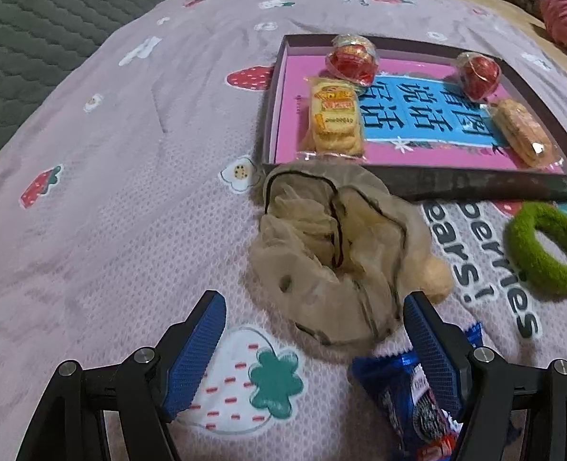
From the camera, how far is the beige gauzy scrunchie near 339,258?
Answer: about 5.6 inches
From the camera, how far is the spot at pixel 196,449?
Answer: about 4.5 inches
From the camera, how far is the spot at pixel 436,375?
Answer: about 2.9 inches
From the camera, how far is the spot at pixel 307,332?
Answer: about 5.6 inches
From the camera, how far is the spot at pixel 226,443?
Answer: about 4.6 inches
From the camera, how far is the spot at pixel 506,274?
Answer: about 6.0 inches
